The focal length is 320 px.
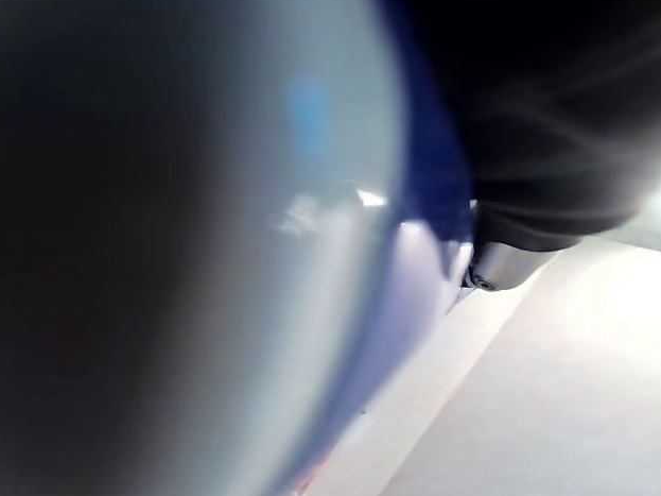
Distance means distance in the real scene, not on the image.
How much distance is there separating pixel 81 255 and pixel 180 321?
0.077ft

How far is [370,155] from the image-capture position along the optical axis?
8.6 centimetres

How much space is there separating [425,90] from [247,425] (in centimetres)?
10.3

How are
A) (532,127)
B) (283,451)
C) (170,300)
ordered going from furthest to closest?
(283,451) → (532,127) → (170,300)

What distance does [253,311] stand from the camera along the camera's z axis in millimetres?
84

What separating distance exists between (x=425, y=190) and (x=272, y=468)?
10.7 cm

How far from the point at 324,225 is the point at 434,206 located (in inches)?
1.48

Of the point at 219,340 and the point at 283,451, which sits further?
the point at 283,451

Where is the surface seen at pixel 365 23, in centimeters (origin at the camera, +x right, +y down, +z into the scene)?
(0.8, -4.9, 7.1)

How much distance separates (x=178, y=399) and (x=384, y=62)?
0.097 metres

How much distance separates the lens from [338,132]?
7.8cm

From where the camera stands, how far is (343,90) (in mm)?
75

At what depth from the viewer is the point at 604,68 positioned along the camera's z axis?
53 mm

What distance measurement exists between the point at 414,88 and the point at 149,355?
0.272 ft

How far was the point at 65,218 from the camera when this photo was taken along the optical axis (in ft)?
0.152

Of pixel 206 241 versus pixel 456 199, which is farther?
pixel 456 199

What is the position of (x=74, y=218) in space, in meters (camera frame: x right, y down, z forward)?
(-0.037, -0.004, 0.047)

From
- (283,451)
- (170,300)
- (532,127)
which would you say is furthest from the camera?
(283,451)

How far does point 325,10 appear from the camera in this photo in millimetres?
69

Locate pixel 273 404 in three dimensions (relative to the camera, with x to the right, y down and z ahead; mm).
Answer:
(-18, 50, 100)

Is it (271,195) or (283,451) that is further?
(283,451)

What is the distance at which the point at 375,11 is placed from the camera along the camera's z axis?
113 mm

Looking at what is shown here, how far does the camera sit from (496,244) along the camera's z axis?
0.398 ft
